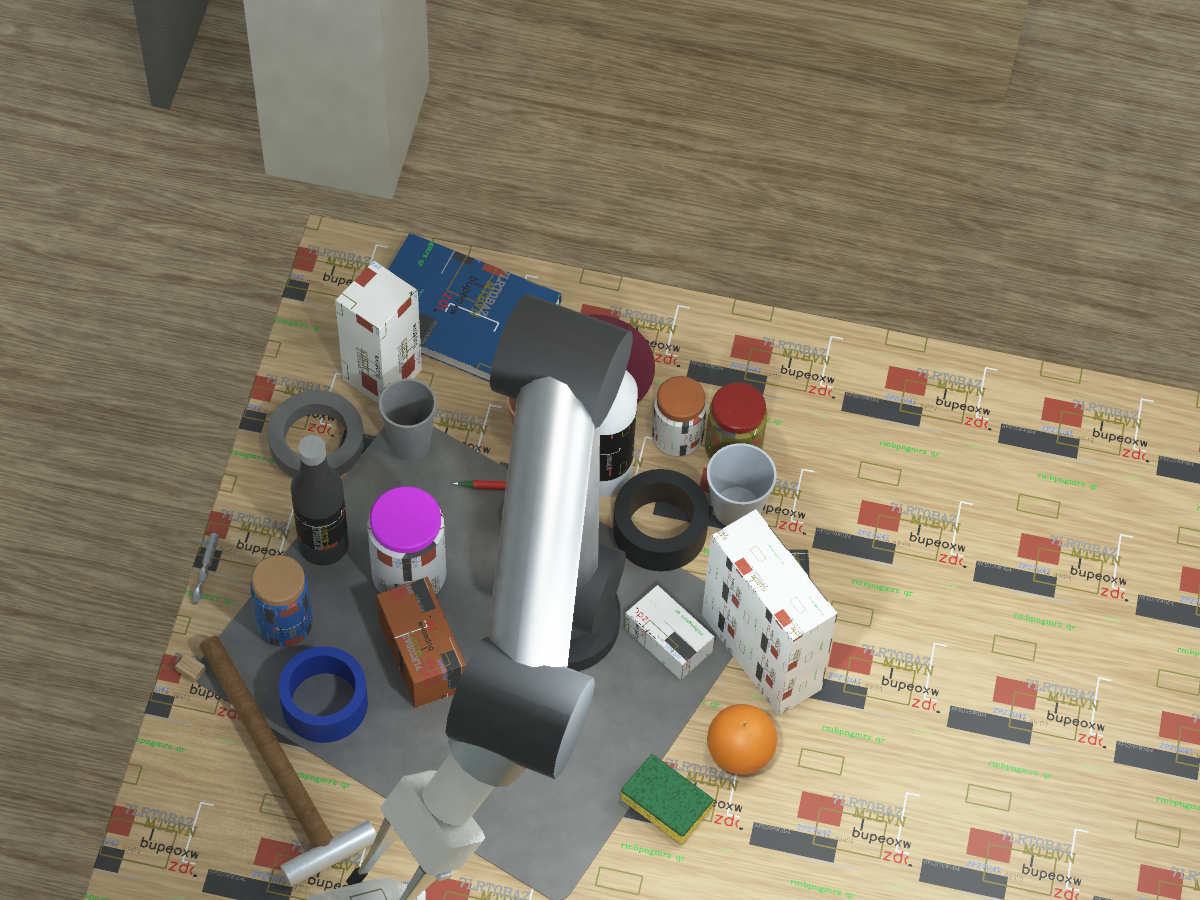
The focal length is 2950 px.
Input: Distance of the box located at (768, 612) from the lens, in metres? Format: JSON
Output: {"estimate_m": 3.26}
Input: Quick one: depth of the spot at pixel (775, 668), in metres? Format: JSON
Output: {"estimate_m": 3.34}
Input: What's the length of the vector from the box located at (768, 612) to the jar located at (736, 417), in metres? Format: JSON
Output: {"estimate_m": 0.32}
Input: Depth reading at the sponge located at (666, 798), in metres? Format: JSON
Output: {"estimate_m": 3.33}
